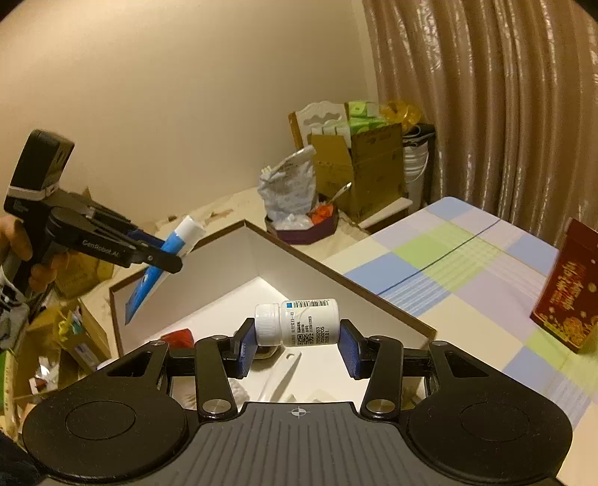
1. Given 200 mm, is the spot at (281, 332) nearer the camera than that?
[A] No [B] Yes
B
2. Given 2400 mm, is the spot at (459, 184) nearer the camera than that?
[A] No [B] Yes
B
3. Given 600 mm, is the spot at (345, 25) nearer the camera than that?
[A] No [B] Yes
A
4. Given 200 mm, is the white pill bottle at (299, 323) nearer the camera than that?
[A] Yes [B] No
A
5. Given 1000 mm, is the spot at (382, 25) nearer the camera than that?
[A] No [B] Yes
A
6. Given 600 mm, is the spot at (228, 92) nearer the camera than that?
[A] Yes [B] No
B
